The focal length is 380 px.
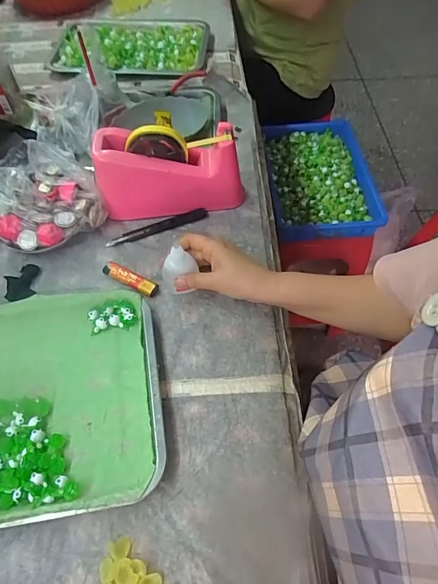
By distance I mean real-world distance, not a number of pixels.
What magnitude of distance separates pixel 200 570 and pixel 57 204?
460mm

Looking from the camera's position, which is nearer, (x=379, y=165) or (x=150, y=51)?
(x=150, y=51)

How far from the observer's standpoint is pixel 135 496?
34.1 centimetres

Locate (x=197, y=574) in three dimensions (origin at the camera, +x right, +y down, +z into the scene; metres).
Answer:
(-0.019, 0.258, 0.326)

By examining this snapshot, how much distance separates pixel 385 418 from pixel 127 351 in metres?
0.29

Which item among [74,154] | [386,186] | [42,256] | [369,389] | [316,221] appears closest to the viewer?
[369,389]

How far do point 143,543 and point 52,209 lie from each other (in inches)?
16.38

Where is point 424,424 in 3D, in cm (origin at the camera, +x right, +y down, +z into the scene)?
(11.7, 7.6, 21.7)

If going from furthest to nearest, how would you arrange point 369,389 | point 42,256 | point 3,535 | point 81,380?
point 42,256
point 81,380
point 3,535
point 369,389

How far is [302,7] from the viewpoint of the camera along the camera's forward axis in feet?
2.90

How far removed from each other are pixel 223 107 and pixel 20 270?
1.465ft

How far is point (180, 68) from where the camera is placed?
735 millimetres

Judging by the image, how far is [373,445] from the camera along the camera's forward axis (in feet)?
0.86

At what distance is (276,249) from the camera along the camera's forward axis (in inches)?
21.39

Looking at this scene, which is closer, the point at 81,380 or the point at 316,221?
the point at 81,380

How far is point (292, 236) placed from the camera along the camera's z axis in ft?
2.76

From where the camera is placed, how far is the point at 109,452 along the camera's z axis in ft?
1.25

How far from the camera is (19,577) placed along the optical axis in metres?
0.32

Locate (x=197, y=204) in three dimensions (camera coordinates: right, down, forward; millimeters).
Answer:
(-33, -123, 550)

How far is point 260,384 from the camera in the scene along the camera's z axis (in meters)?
0.42

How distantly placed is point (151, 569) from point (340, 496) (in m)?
0.19

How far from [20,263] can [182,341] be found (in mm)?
256

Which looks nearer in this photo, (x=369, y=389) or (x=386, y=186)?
(x=369, y=389)
